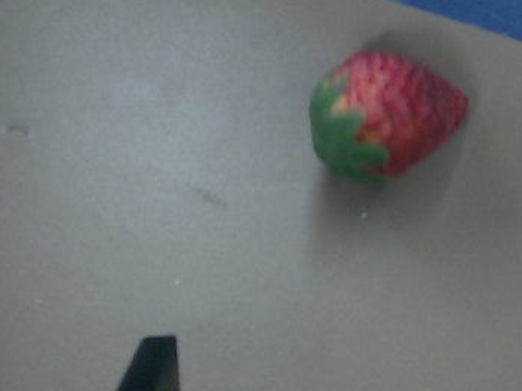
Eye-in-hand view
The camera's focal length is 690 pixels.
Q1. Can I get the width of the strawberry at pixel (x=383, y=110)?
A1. 33 mm

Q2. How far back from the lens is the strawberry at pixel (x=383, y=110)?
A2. 153 mm

